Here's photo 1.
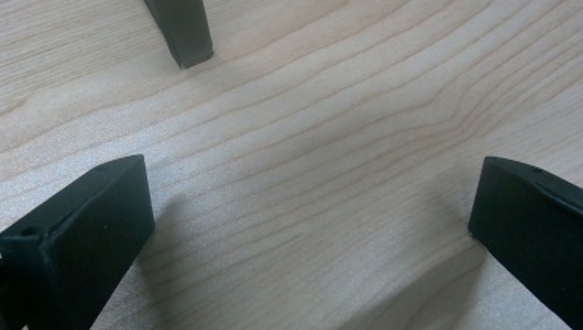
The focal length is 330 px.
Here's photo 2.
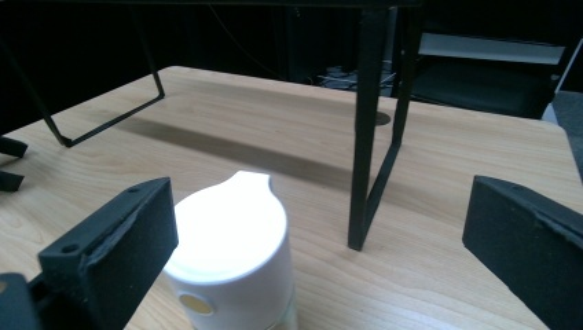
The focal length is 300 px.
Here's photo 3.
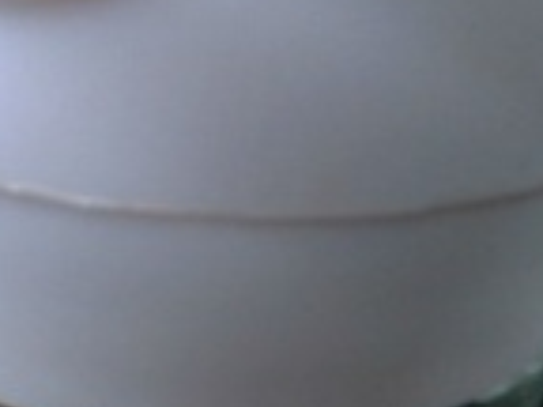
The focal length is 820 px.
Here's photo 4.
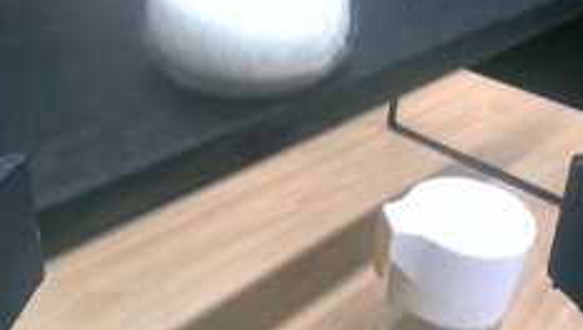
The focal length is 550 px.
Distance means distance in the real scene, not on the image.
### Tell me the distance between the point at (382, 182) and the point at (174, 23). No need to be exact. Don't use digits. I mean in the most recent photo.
Three hundred eighteen millimetres

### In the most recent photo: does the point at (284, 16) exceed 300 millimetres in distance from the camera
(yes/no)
No

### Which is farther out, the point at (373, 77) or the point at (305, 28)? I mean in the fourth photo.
The point at (373, 77)

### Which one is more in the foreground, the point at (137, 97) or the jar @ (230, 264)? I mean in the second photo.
The jar @ (230, 264)

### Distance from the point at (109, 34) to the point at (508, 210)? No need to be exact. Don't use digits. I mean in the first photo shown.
One hundred eighty millimetres

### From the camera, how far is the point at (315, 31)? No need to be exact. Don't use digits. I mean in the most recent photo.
One hundred forty-four millimetres

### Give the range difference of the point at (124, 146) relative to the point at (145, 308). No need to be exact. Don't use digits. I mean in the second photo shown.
One hundred ninety-five millimetres

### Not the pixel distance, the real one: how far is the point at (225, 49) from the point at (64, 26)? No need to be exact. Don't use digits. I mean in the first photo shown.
Eighty millimetres

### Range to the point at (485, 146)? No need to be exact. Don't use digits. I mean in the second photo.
Three hundred sixty-two millimetres

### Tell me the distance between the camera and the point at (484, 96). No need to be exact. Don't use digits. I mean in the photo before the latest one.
Forty-seven millimetres

